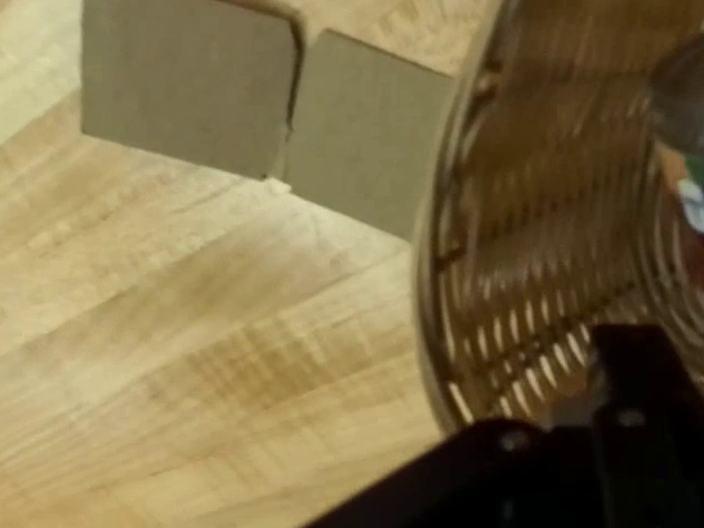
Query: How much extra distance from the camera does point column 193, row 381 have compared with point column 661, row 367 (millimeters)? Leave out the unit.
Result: 130
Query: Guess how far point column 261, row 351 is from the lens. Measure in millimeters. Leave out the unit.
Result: 252
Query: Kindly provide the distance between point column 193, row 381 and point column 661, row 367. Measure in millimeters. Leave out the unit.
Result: 167
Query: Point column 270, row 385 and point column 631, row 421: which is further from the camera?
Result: point column 270, row 385
